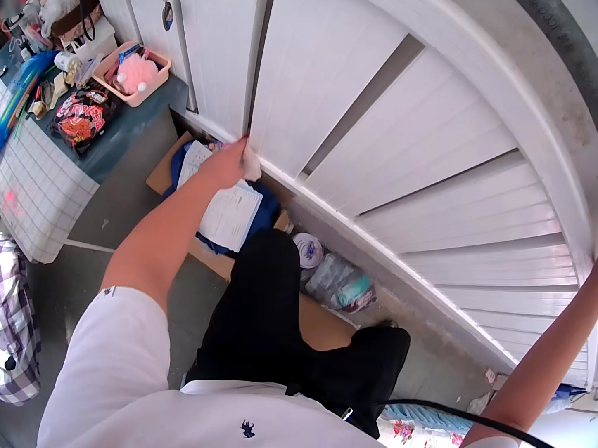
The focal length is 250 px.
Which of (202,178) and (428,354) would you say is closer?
(202,178)

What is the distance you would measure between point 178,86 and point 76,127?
9.33 inches

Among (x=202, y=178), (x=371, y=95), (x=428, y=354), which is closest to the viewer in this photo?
(x=371, y=95)

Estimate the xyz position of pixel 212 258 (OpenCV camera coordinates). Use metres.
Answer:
(-0.322, 0.132, 0.906)

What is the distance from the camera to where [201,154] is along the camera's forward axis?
2.485ft

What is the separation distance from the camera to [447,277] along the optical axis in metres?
0.589

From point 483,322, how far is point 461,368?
41.84 inches

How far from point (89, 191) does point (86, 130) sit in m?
0.124

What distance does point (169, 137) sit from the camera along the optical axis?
0.683 meters

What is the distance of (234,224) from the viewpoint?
29.77 inches

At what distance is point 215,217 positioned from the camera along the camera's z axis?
77.4 cm

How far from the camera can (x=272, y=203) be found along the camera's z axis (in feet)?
2.914

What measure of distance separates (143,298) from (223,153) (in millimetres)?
360

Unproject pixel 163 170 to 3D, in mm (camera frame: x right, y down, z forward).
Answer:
(-435, -173, 718)

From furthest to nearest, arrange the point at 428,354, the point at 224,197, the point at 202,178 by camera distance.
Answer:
1. the point at 428,354
2. the point at 224,197
3. the point at 202,178

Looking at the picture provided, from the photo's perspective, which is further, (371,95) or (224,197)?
(224,197)

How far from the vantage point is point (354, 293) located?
1.038m

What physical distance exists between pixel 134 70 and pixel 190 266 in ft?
2.518

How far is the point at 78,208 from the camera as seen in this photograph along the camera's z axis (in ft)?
1.197

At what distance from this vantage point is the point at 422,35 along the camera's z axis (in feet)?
0.470

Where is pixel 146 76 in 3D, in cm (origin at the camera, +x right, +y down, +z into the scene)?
(-27.5, -26.8, 34.0)

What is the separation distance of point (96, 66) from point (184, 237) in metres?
0.412
